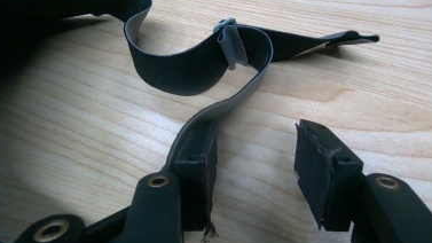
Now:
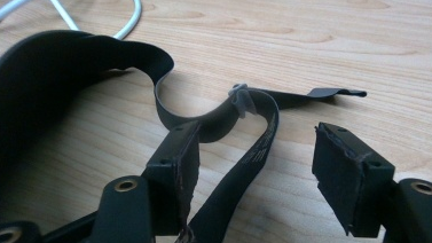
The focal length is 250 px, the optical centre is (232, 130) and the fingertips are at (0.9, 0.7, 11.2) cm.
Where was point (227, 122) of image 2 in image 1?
[211, 69]
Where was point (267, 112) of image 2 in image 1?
[259, 58]
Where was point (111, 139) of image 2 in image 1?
[78, 91]
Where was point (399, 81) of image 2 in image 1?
[415, 35]
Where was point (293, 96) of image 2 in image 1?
[294, 39]
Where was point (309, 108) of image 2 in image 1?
[310, 61]
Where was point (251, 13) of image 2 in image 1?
out of view
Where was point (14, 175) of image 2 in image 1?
out of view
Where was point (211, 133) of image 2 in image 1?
[192, 82]
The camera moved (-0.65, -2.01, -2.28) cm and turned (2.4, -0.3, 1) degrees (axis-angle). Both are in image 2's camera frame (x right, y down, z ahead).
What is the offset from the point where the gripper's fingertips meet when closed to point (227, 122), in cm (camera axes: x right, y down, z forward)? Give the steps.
In image 1: (211, 69)
Lens distortion: small
Corrected for the turn = (211, 69) rotated by (-2.4, 0.3, -1) degrees = (212, 80)
Parallax in y = 80 - 122 = -42 px
Pixels from centre = 80 - 130 = -50 px
Depth = (focal length * move down - pixels from centre * move ahead) / parallax = (250 * (-2.01) - (-50) * (-2.28)) / (-42) = (-502.5 - 114) / (-42) = -616.5 / (-42) = 14.7 cm
Right of the camera = (x - centre x) * depth / focal length = (227 - 232) * 14.7 / 250 = -0.3 cm
Down from the camera = (y - centre y) * depth / focal length = (122 - 130) * 14.7 / 250 = -0.5 cm
Offset = (right, down, depth) - fingertips = (-0.3, -0.5, 14.7) - (0.9, 0.7, 11.2) = (-1.2, -1.2, 3.5) cm
Would closing now pinch that exact spot? no
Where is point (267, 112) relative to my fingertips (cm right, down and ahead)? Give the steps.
In image 1: (259, 58)
Lens distortion: small
Corrected for the turn = (259, 58) rotated by (-2.4, 0.3, -1) degrees = (259, 69)
Parallax in y = 69 - 112 = -43 px
Pixels from centre = 69 - 130 = -61 px
Depth = (focal length * move down - pixels from centre * move ahead) / parallax = (250 * (-2.01) - (-61) * (-2.28)) / (-43) = (-502.5 - 139.08) / (-43) = -641.58 / (-43) = 14.9 cm
Right of the camera = (x - centre x) * depth / focal length = (267 - 232) * 14.9 / 250 = 2.1 cm
Down from the camera = (y - centre y) * depth / focal length = (112 - 130) * 14.9 / 250 = -1.1 cm
Offset = (right, down, depth) - fingertips = (2.1, -1.1, 14.9) - (0.9, 0.7, 11.2) = (1.2, -1.8, 3.7) cm
Would closing now pinch that exact spot? no
